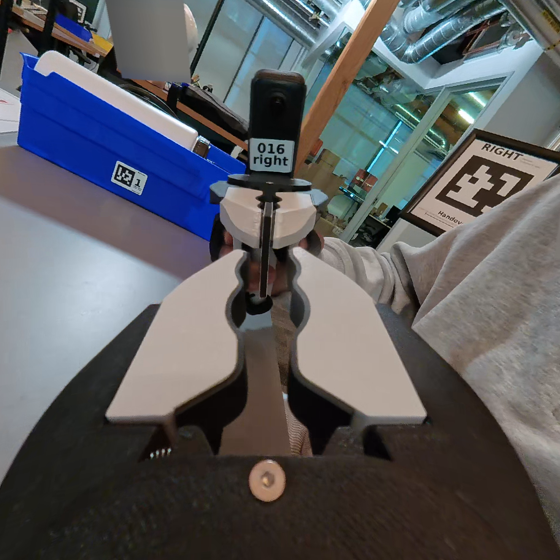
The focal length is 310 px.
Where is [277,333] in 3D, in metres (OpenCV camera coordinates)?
(-0.022, 0.336, 1.952)

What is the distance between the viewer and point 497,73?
2831 mm

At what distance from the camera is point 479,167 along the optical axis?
32.05 inches

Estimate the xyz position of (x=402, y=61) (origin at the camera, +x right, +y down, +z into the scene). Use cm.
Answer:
(150.5, -271.3, 375.1)

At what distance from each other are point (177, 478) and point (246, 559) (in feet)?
0.051

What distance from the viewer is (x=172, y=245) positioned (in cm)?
37.5

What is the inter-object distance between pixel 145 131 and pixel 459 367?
41.7cm

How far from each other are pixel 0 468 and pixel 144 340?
0.110 meters

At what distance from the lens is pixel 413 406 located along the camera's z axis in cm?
6.7

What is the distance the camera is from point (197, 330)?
8.5 cm

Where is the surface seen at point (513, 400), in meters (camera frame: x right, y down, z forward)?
(0.164, 0.084, 0.222)

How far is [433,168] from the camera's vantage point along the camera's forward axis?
4447 millimetres

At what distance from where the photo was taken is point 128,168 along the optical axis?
0.385 m

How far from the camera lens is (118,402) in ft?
0.217

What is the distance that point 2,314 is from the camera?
179 mm

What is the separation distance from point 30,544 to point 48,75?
0.445m
